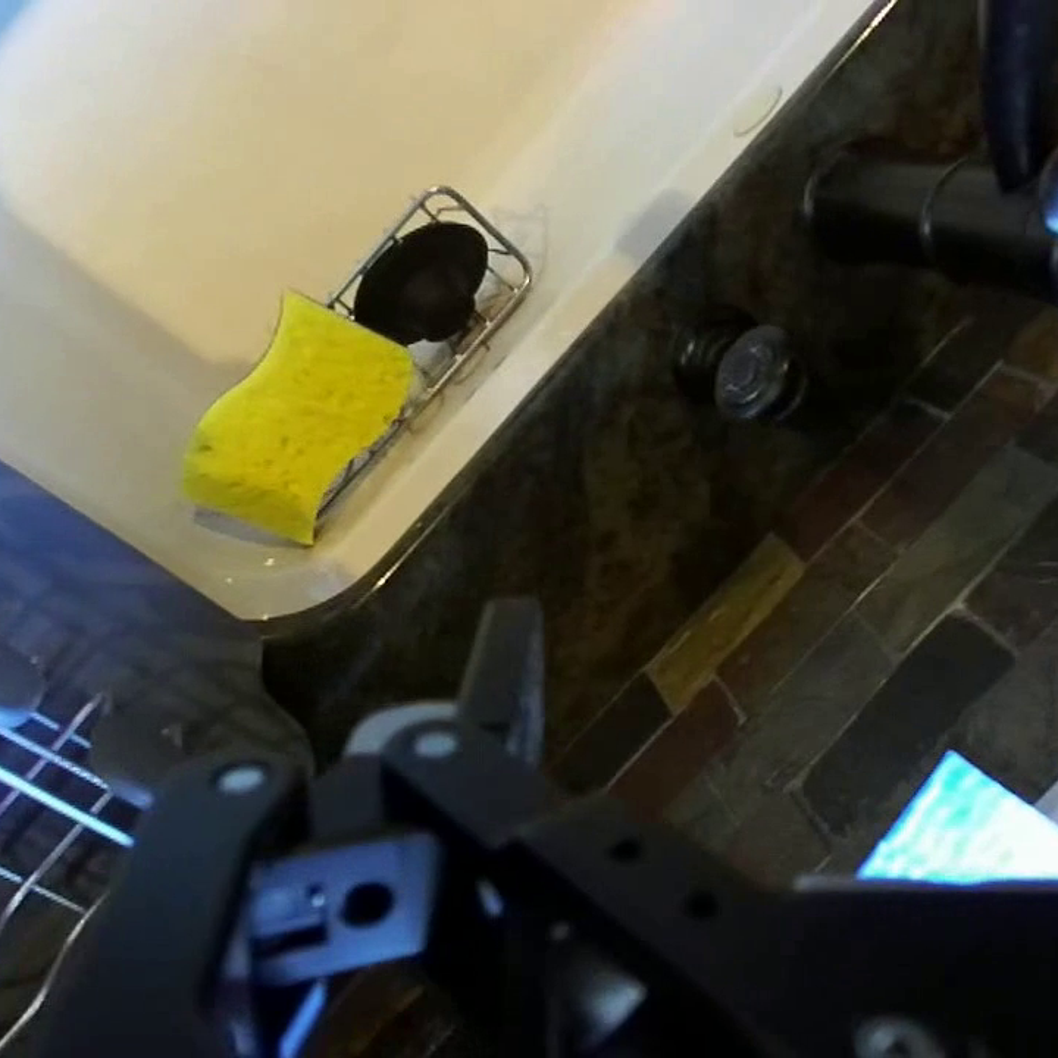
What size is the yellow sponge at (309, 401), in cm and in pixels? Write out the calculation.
Physical span ≈ 11.5 cm
Edges: (233, 515), (360, 326)
Apparent span = sqrt((360 - 233)^2 + (515 - 326)^2) = 228 px
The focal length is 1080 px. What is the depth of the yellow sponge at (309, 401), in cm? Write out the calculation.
Distance = focal length * physical span / apparent span = 1080 * 11.5 / 228 = 54.5 cm
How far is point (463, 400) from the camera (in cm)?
55.0
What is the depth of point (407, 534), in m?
0.52
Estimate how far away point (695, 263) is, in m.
0.51
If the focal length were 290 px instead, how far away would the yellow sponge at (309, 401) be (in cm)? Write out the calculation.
Distance = focal length * physical span / apparent span = 290 * 11.5 / 228 = 14.6 cm
